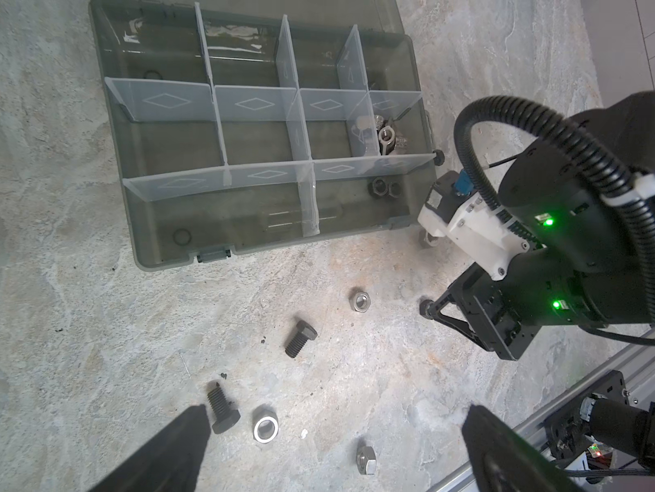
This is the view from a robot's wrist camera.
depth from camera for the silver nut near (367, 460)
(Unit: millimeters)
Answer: Around 279 millimeters.
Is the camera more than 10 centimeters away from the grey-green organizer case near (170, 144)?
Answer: Yes.
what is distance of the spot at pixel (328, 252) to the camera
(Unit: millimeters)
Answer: Around 314 millimeters.
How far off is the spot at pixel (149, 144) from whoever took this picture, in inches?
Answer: Around 10.5 inches.
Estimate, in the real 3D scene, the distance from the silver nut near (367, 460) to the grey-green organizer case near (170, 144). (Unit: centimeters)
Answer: Around 35.7 centimeters.
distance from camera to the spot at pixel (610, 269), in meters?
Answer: Around 0.154 meters.
